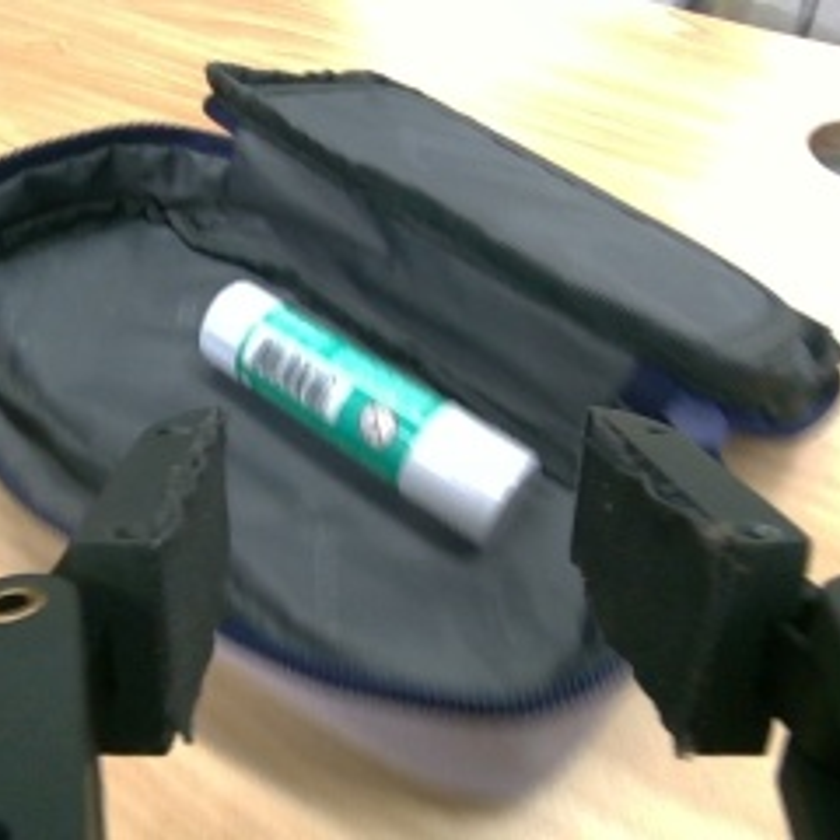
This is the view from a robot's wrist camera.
For my lab report, what is the width of the small glue stick? Use mm.
25
The small glue stick is how far from the camera? Use mm.
178
